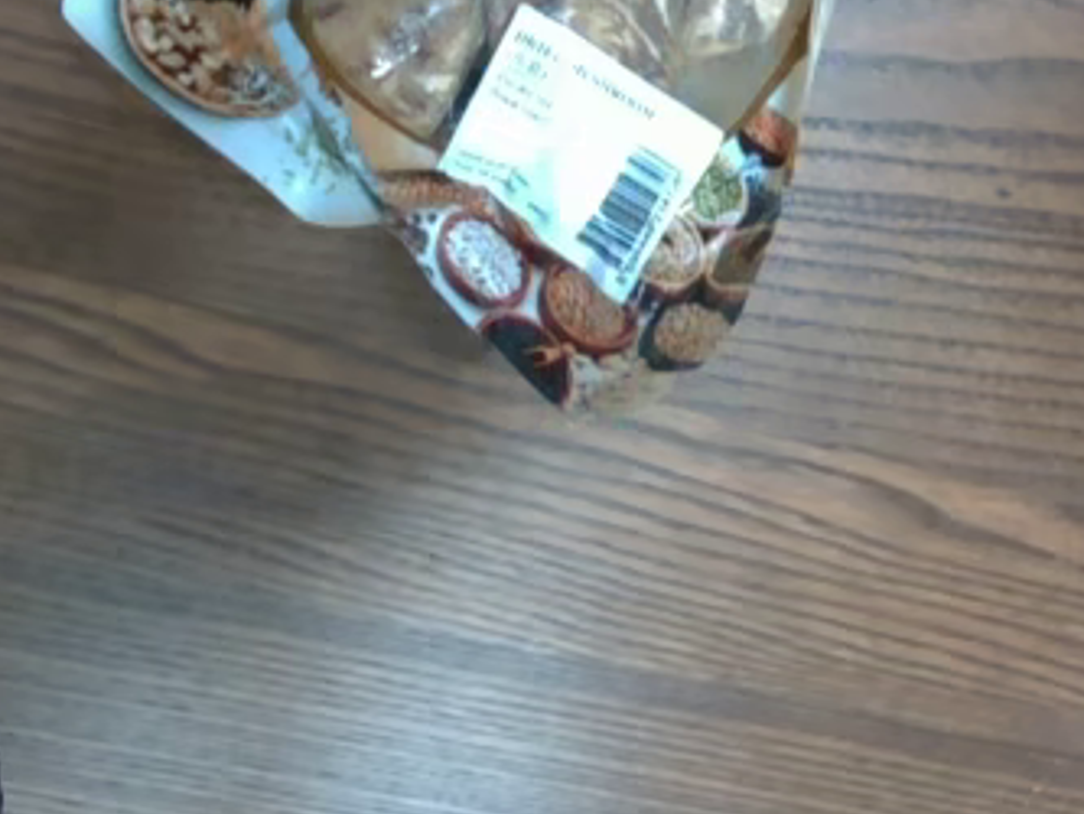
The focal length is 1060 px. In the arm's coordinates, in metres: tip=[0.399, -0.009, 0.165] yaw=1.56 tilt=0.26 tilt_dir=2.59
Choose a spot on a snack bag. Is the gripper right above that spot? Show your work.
Snack bag: at (473, 14)
Going straight down, the gripper lands at: (442, 365)
Gap right in the image ≈ 0.004 m
Gap up in the image ≈ 0.078 m
Image right, in the arm's axes = (cos(yaw), sin(yaw)) = (cos(1.56), sin(1.56)) = (0.011, 1.000)
Image up, in the arm's axes = (-sin(yaw), cos(yaw)) = (-1.000, 0.011)
Move = gap right × image right + gap up × image up = 0.004 × (0.011, 1.000) + 0.078 × (-1.000, 0.011) = (-0.078, 0.005) m
Goal = tip + move = (0.399, -0.009) + (-0.078, 0.005) = (0.321, -0.004) m
Distance to move = √((-0.078)² + 0.005²) = 0.078 m
Lined up (within 0.02 m)? 0.078 ≥ 0.02, so no
